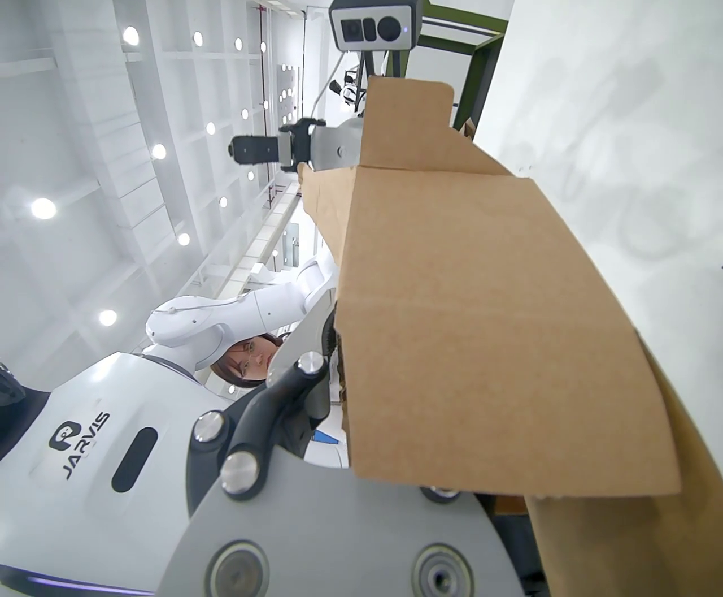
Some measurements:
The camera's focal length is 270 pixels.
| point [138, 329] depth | 3.89 m |
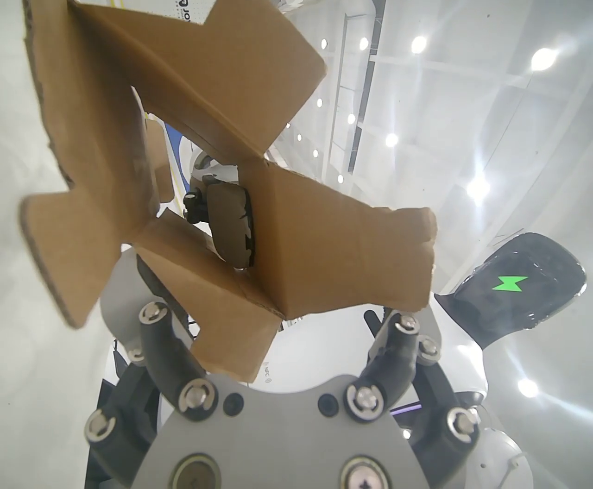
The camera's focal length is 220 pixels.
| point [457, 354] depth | 0.36 m |
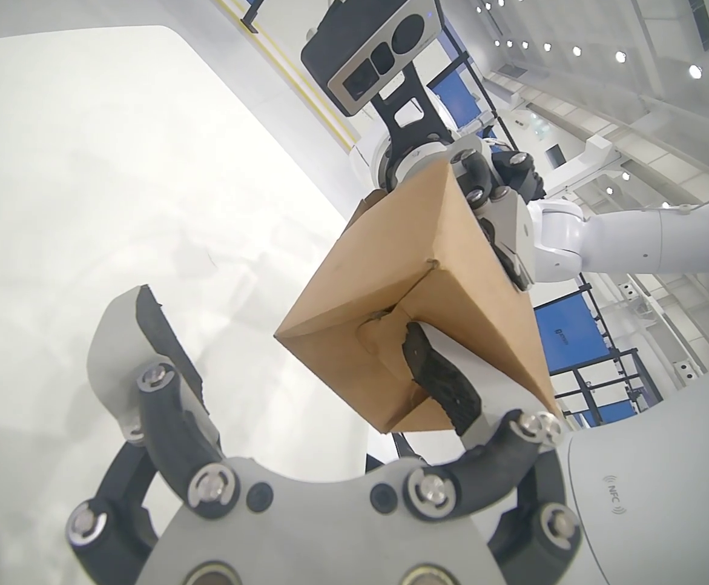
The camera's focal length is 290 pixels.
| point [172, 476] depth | 0.06 m |
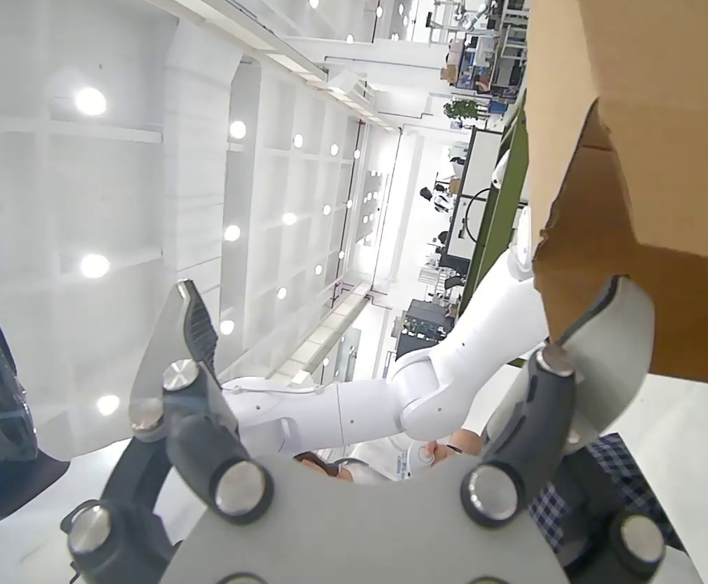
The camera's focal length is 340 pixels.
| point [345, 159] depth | 6.81 m |
